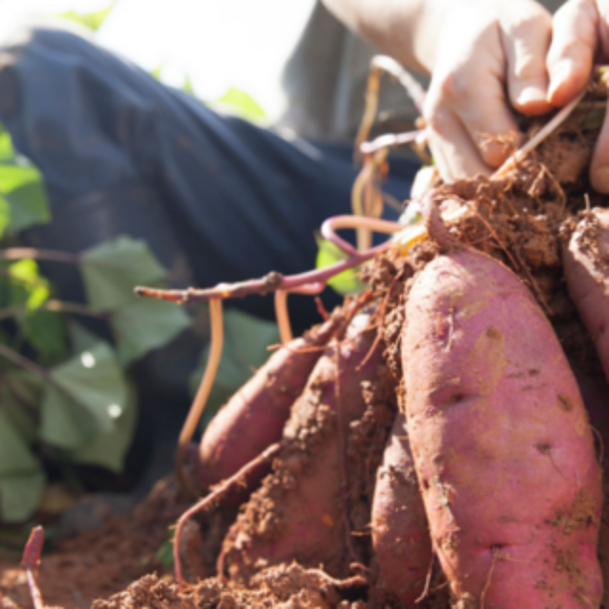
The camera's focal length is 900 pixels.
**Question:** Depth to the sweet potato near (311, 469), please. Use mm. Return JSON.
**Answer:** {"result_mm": 445}

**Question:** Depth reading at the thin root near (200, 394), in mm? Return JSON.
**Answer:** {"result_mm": 495}

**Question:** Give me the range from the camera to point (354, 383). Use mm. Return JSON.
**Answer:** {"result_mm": 443}

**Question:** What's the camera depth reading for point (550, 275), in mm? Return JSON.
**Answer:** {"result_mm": 431}

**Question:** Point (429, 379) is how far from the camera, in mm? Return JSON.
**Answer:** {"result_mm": 381}

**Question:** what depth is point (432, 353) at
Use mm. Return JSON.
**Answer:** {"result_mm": 384}

